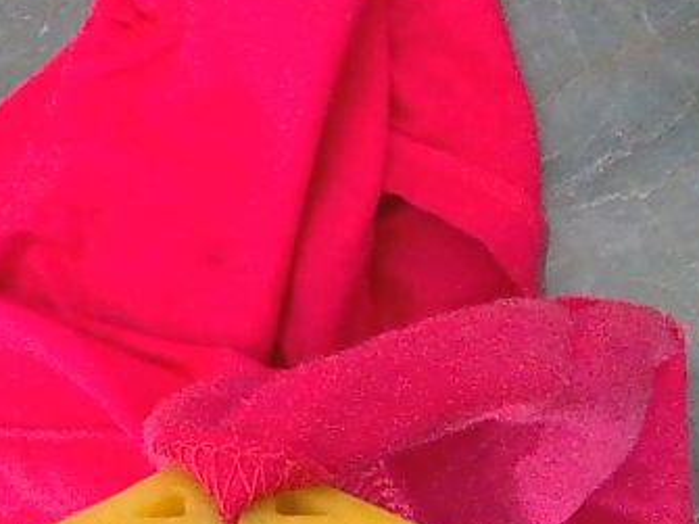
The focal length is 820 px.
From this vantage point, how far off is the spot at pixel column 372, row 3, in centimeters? About 32 cm.
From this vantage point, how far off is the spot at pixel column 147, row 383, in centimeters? About 31 cm.
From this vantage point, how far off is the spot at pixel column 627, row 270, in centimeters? About 30 cm.
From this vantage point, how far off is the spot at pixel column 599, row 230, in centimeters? About 30 cm.
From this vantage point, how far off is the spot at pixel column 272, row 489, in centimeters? About 8 cm.
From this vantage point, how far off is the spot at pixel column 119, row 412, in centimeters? About 31 cm.
